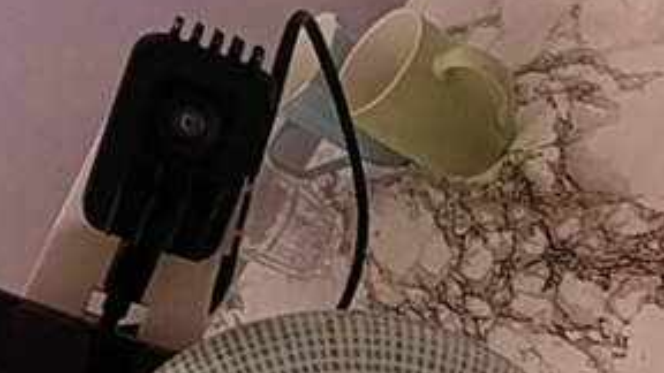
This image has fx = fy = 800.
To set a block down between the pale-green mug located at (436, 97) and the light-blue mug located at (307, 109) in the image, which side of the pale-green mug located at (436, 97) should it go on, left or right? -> left
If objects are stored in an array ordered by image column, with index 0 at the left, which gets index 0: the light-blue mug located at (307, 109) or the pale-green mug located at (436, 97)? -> the light-blue mug
